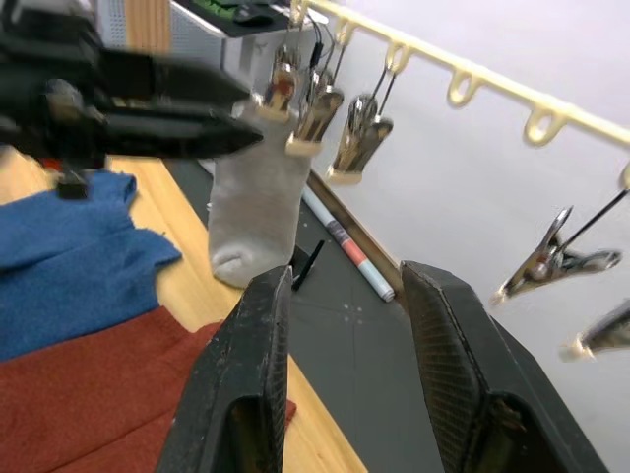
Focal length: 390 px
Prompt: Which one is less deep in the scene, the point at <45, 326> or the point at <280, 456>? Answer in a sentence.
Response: When the point at <45, 326> and the point at <280, 456> are compared by distance to the camera, the closer is the point at <280, 456>.

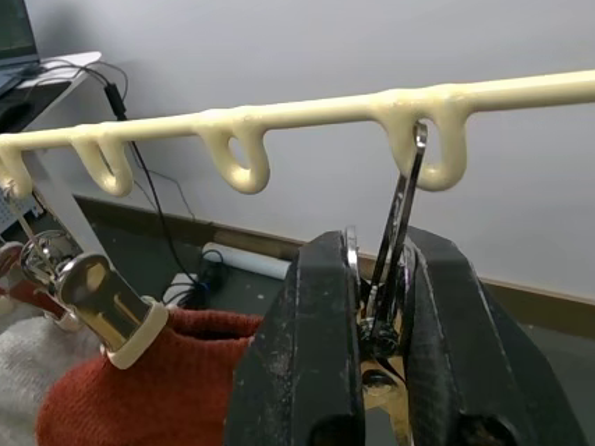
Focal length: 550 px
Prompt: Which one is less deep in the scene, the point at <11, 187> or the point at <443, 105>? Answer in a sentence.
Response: When the point at <11, 187> and the point at <443, 105> are compared by distance to the camera, the closer is the point at <443, 105>.

